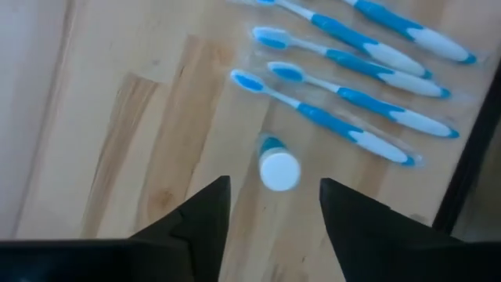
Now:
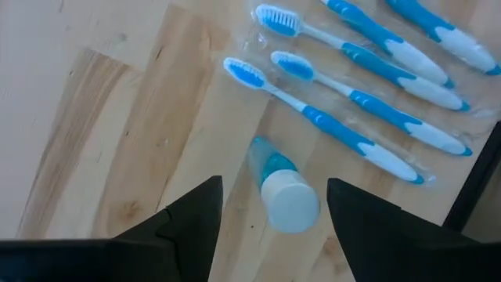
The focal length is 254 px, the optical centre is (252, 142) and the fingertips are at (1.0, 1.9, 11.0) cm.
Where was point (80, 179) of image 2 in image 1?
[127, 173]
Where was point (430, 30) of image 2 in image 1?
[404, 32]
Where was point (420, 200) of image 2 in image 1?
[415, 180]
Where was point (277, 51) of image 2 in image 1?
[272, 61]
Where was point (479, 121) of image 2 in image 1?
[460, 105]
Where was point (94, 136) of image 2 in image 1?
[136, 139]
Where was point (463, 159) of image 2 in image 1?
[450, 141]
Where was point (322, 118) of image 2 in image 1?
[314, 112]
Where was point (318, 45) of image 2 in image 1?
[307, 54]
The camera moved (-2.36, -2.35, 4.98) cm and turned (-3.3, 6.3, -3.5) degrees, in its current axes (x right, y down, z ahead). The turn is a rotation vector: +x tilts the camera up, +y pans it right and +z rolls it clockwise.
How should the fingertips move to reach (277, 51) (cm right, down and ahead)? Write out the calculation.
Match in image 1: (272, 61)
Lens distortion: small
Corrected for the turn = (272, 61) rotated by (3.3, -6.3, 3.5) degrees = (250, 45)
Shift in x = 250 - 277 = -27 px
Pixels from centre = 250 - 252 = -2 px
Depth = (focal length × move right - pixels from centre × move ahead) / shift = (254 × (-2.36) - (-2) × 4.98) / (-27) = (-599.44 - (-9.96)) / (-27) = -589.48 / (-27) = 21.8 cm
Right of the camera = (x - centre x) × depth / focal length = (277 - 252) × 21.8 / 254 = 2.1 cm
Down from the camera = (y - centre y) × depth / focal length = (51 - 142) × 21.8 / 254 = -7.8 cm
From the fingertips = (right, down, depth) - fingertips = (2.1, -7.8, 21.8) - (1.0, 1.9, 11.0) = (1.1, -9.7, 10.8) cm
Between the fingers? no
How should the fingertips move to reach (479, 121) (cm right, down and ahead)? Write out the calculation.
Match in image 1: (460, 105)
Lens distortion: small
Corrected for the turn = (460, 105) rotated by (3.3, -6.3, 3.5) degrees = (421, 105)
Shift in x = 421 - 479 = -58 px
Pixels from centre = 421 - 252 = 169 px
Depth = (focal length × move right - pixels from centre × move ahead) / shift = (254 × (-2.36) - 169 × 4.98) / (-58) = (-599.44 - 841.62) / (-58) = -1441.06 / (-58) = 24.8 cm
Right of the camera ≈ 22.5 cm
Down from the camera ≈ -2.1 cm
From the fingertips = (right, down, depth) - fingertips = (22.5, -2.1, 24.8) - (1.0, 1.9, 11.0) = (21.5, -4.0, 13.8) cm
Between the fingers? no
